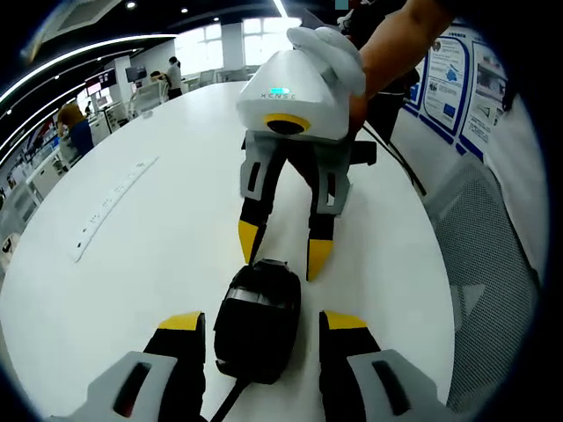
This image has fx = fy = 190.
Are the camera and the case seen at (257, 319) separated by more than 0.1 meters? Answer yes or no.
No.
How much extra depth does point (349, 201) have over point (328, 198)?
0.111 meters.
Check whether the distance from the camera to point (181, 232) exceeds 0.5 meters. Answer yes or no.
No.
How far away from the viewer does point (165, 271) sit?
0.188 meters.
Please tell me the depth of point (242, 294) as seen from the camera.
0.095 meters.
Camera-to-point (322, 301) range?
0.170 meters.
